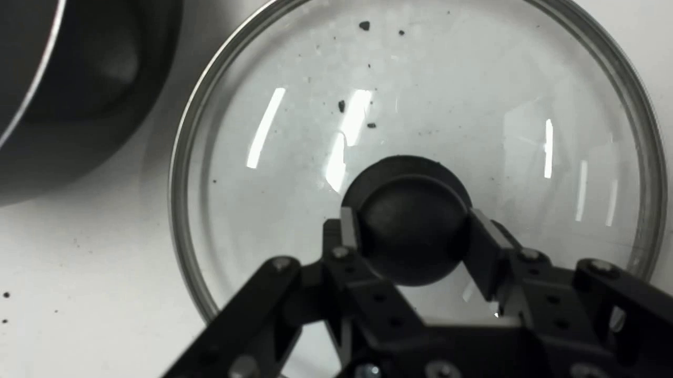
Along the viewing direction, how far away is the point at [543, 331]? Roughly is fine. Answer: ~9 cm
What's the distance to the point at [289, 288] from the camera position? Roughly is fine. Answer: ~11 cm
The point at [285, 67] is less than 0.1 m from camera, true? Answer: No
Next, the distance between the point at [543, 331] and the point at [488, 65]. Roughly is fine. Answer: ~17 cm
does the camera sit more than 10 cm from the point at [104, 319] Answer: Yes
